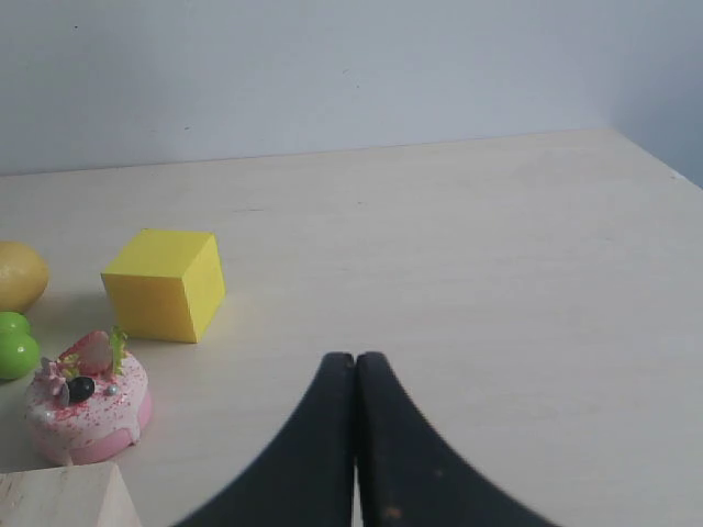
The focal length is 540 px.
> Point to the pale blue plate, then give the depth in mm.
not found
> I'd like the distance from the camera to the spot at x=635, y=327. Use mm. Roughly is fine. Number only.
393
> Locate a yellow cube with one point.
x=166, y=283
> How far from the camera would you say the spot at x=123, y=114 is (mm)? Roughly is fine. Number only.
633
